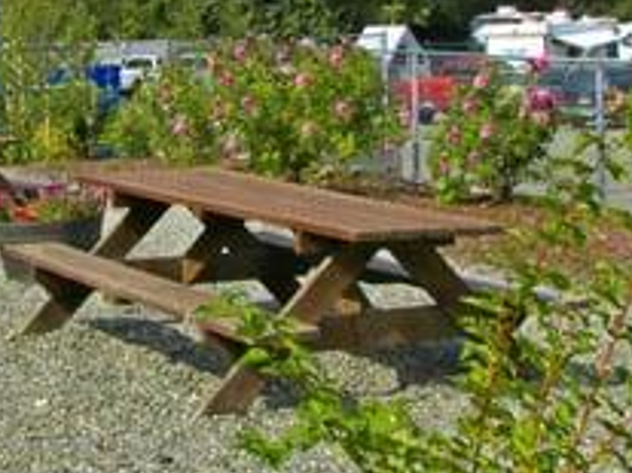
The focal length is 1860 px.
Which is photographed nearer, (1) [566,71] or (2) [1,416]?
(2) [1,416]

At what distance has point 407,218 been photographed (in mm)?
7355

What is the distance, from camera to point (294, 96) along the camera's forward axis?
14.0 meters

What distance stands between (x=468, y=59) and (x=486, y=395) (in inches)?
483

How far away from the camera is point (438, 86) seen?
663 inches

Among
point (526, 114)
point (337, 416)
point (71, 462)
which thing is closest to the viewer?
point (337, 416)

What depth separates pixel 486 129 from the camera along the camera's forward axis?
13.2 meters

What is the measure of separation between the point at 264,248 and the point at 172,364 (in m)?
0.94

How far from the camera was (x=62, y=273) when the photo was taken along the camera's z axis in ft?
26.8

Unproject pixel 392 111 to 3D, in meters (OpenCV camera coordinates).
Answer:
(0.60, -0.99, 14.84)

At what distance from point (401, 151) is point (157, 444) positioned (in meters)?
9.88

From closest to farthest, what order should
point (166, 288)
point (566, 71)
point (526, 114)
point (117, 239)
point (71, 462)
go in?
point (71, 462) → point (166, 288) → point (117, 239) → point (526, 114) → point (566, 71)

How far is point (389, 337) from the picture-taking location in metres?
7.38

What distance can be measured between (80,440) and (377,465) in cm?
325

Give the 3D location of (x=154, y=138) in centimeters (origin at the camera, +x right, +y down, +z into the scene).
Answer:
(-145, -88, 1663)

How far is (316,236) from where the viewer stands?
7297mm

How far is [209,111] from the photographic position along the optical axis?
1504cm

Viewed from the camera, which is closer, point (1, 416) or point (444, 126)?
point (1, 416)

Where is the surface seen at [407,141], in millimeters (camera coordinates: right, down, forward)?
(754, -782, 15524)

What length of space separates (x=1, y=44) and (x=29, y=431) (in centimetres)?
1401

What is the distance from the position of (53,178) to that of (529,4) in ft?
208

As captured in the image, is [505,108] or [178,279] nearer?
[178,279]

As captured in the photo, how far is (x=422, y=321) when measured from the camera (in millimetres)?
7482
